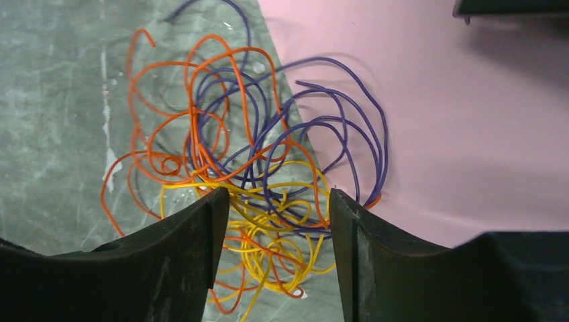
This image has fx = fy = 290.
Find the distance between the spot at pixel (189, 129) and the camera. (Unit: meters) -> 0.199 m
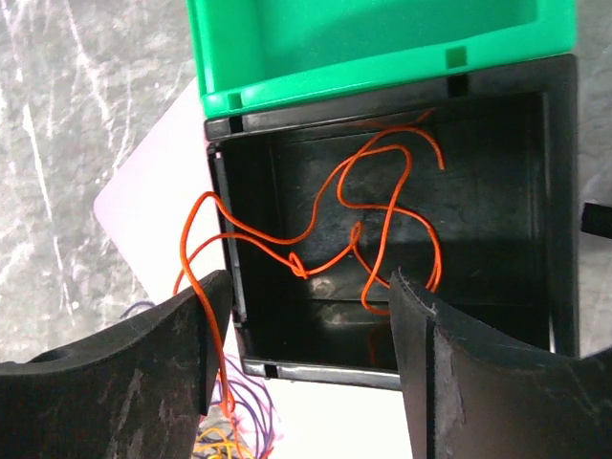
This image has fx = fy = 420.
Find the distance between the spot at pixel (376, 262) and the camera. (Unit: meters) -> 0.242 m
